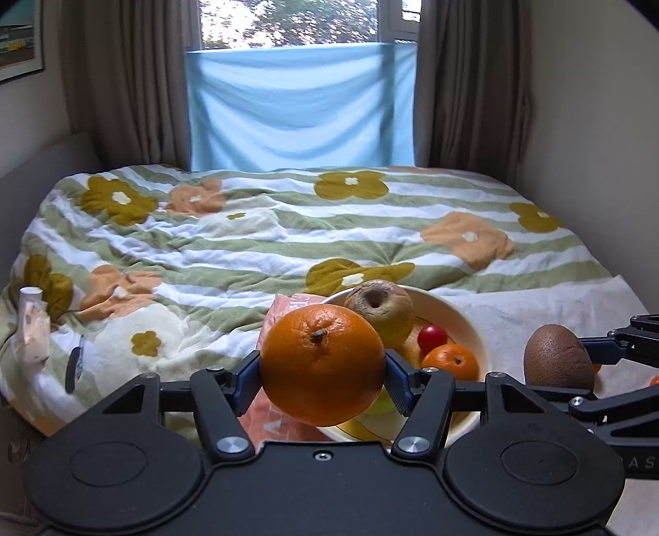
In this photo, the way the red tomato located at (433, 335) must go, left or right, to reach the large orange located at (321, 356) is left.
In terms of distance from the viewer, the red tomato located at (433, 335) is, compared with the large orange located at (321, 356), farther.
Going from the red tomato located at (433, 335) to the small orange fruit located at (454, 358) in camera left/right, up/down and forward/back terms: 0.3 cm right, 1.3 cm down and 4.9 cm back.
